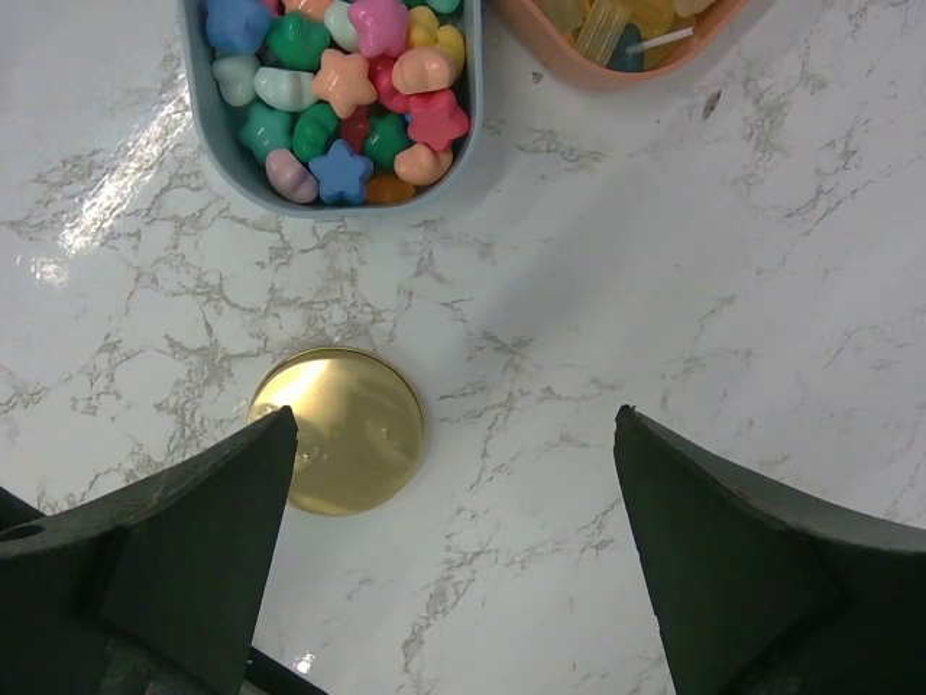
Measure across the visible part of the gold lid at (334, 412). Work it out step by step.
True size ≈ 8.3 cm
Opposite edges: (303, 353), (381, 502)
Apparent size = √((381 − 303)² + (502 − 353)²) = 168 px
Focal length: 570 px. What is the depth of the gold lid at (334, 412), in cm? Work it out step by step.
Distance = focal length × true size / apparent size = 570 × 8.3 / 168 = 28.2 cm
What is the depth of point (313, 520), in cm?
29.1
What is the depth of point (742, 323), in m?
0.284
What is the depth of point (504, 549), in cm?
30.6
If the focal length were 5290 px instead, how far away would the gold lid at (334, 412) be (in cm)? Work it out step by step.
Distance = focal length × true size / apparent size = 5290 × 8.3 / 168 = 261.4 cm
